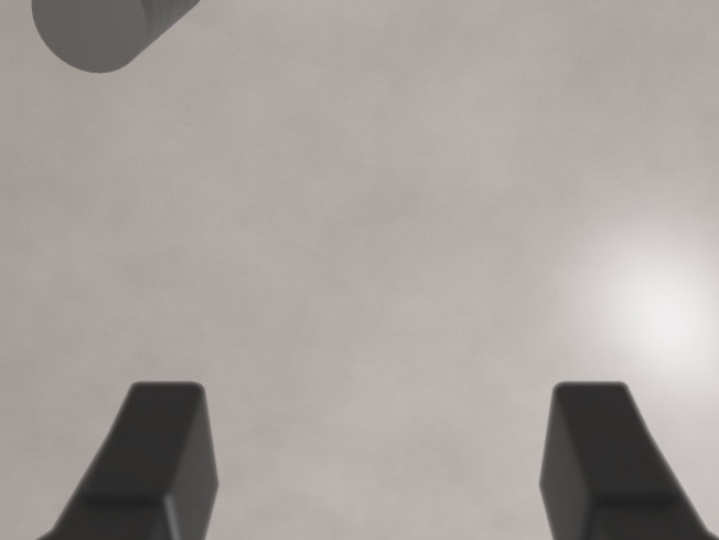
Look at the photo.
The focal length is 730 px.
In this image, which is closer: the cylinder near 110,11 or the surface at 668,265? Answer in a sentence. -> The cylinder near 110,11 is closer.
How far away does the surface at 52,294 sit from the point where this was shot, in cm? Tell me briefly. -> Looks like 30.4 cm.
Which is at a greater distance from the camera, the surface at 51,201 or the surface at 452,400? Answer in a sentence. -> The surface at 452,400 lies farther out.
